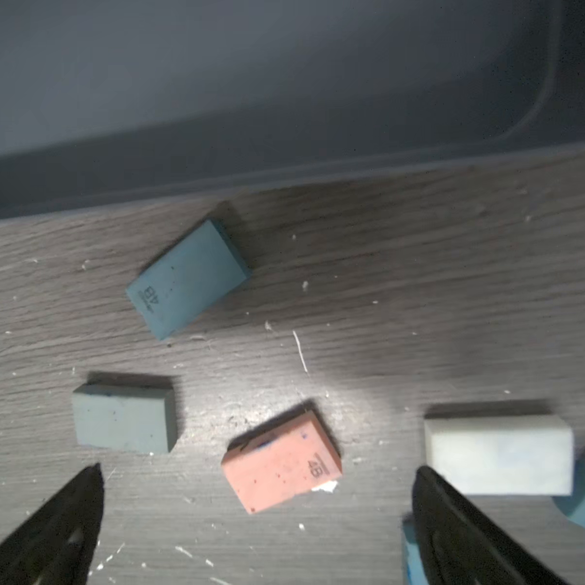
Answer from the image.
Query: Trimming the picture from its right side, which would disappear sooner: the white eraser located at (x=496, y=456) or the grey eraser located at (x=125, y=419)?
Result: the white eraser
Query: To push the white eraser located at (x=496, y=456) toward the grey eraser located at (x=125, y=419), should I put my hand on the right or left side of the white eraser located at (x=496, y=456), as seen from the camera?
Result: right
